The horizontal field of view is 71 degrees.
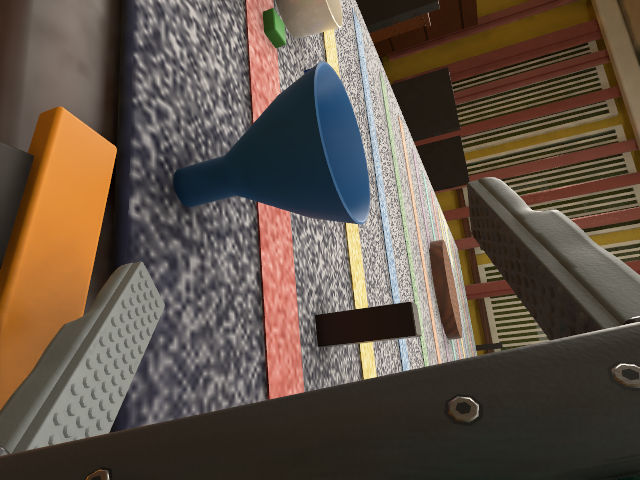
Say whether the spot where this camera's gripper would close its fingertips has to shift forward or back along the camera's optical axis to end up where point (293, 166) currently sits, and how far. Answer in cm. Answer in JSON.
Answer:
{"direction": "forward", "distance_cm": 8.8}

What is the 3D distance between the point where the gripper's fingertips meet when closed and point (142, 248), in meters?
0.146

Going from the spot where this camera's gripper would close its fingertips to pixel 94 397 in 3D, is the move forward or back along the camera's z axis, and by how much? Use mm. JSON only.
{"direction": "back", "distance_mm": 42}

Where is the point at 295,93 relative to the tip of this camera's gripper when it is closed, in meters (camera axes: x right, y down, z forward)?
(-0.009, -0.082, 0.090)

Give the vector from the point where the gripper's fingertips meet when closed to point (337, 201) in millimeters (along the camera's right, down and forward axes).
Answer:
(14, -23, 89)

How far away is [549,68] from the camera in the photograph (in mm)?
5592

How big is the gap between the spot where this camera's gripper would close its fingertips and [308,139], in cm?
9.5

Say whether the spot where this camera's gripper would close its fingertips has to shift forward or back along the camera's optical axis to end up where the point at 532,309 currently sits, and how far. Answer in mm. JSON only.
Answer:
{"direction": "back", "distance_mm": 43}

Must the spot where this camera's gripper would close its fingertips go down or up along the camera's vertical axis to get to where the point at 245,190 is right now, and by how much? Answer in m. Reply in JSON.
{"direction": "up", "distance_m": 0.034}

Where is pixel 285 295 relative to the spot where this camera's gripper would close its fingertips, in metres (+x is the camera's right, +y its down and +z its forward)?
(-0.028, 0.050, 0.269)

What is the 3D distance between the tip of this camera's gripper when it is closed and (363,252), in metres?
0.604

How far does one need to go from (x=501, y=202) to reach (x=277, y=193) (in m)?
0.156

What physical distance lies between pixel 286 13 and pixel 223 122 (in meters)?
0.274

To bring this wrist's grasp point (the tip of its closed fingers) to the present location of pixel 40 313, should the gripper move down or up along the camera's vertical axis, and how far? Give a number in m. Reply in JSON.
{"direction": "down", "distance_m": 0.022}

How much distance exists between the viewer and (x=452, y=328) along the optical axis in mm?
1653

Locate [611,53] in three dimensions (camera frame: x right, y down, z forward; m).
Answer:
(3.389, -2.168, 5.167)

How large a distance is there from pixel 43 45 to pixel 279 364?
0.281 meters

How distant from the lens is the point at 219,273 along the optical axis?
33.0 centimetres

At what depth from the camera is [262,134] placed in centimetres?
25.4

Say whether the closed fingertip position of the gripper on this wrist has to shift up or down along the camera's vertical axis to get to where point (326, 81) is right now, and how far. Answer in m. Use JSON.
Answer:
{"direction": "up", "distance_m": 0.104}
